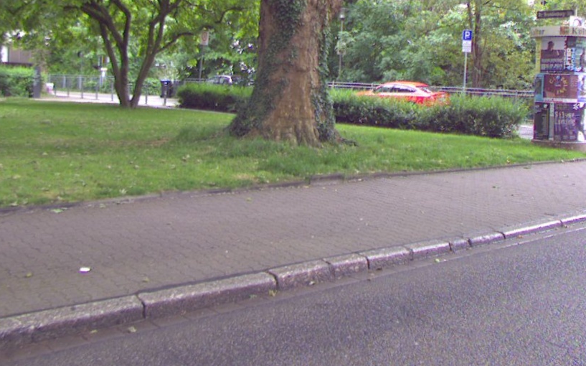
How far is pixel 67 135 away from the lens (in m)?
13.7

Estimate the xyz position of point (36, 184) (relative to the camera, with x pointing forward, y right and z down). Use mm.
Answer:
(8077, -2923, 15)

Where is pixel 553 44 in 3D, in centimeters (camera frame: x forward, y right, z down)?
(1633, 598, -306)

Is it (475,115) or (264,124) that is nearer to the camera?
(264,124)

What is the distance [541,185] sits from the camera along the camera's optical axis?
11.0 m

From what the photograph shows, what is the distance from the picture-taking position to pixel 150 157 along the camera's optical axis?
10454 mm

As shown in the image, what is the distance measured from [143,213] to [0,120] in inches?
402

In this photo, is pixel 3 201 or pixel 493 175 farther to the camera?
pixel 493 175

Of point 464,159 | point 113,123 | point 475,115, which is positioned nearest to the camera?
point 464,159

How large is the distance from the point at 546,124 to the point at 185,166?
10072 millimetres

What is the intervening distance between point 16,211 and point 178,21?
2086 cm

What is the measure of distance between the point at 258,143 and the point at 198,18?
20286 millimetres

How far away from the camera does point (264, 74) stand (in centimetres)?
1220

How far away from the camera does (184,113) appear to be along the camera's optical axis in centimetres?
2396

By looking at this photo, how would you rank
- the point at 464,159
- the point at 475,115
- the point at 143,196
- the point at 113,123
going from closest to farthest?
the point at 143,196 < the point at 464,159 < the point at 113,123 < the point at 475,115

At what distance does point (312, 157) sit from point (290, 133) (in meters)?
1.33

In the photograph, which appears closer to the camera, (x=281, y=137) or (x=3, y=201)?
(x=3, y=201)

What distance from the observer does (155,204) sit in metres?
8.00

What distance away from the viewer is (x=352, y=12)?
34.8m

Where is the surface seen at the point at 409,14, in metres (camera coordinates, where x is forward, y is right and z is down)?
(35.08, 5.80, -8.08)

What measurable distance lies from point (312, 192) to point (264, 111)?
3276 millimetres

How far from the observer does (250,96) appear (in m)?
12.5

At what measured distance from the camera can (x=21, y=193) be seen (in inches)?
302
